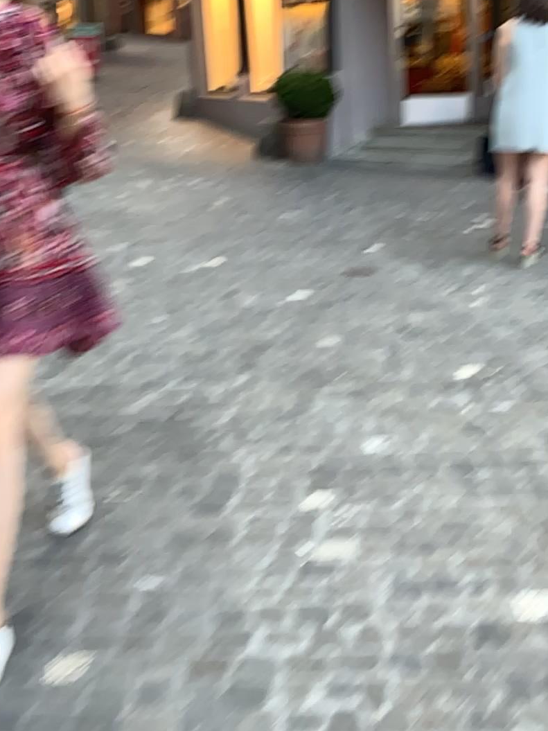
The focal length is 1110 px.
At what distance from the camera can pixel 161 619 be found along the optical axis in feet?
8.71

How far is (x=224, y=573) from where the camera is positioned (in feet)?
9.39

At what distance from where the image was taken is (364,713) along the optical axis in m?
2.28

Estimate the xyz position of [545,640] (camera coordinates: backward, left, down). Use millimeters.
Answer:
(-2485, -594, 596)

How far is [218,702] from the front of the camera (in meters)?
2.34

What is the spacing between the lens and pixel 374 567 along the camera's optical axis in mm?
2852

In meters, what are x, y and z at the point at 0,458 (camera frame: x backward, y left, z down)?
(-2.77, 0.66, 0.22)

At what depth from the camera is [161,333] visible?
4923mm

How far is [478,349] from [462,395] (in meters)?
0.60

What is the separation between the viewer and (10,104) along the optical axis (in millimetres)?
2504

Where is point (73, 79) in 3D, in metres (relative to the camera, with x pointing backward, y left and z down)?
(-2.47, 0.45, -0.64)

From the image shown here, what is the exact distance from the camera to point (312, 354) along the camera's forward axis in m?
4.62

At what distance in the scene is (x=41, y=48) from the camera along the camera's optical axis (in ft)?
8.07
